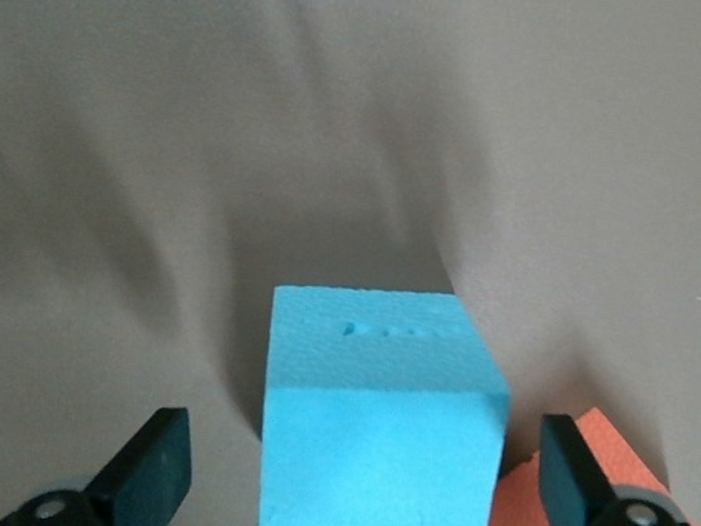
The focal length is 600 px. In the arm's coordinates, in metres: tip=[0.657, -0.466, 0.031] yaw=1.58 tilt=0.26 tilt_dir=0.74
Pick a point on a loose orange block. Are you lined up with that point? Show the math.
Loose orange block: at (520, 520)
Going straight down, the gripper lands at: (365, 444)
Error right in the image ≈ 0.055 m
Error up in the image ≈ -0.052 m
Image right, in the arm's axes = (cos(yaw), sin(yaw)) = (cos(1.58), sin(1.58)) = (-0.009, 1.000)
Image up, in the arm's axes = (-sin(yaw), cos(yaw)) = (-1.000, -0.009)
Move = error right × image right + error up × image up = 0.055 × (-0.009, 1.000) + (-0.052) × (-1.000, -0.009) = (0.052, 0.055) m
Target = tip + move = (0.657, -0.466) + (0.052, 0.055) = (0.709, -0.411) m
Distance to move = √(0.052² + 0.055²) = 0.076 m
Lined up (within 0.02 m)? 0.076 ≥ 0.02, so no
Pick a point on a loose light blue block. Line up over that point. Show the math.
Loose light blue block: at (378, 436)
Going straight down, the gripper lands at: (365, 444)
Error right in the image ≈ 0.002 m
Error up in the image ≈ 0.018 m
Image right, in the arm's axes = (cos(yaw), sin(yaw)) = (cos(1.58), sin(1.58)) = (-0.009, 1.000)
Image up, in the arm's axes = (-sin(yaw), cos(yaw)) = (-1.000, -0.009)
Move = error right × image right + error up × image up = 0.002 × (-0.009, 1.000) + 0.018 × (-1.000, -0.009) = (-0.018, 0.002) m
Target = tip + move = (0.657, -0.466) + (-0.018, 0.002) = (0.639, -0.464) m
Distance to move = √((-0.018)² + 0.002²) = 0.018 m
Lined up already (within 0.02 m)? 0.018 < 0.02, so yes
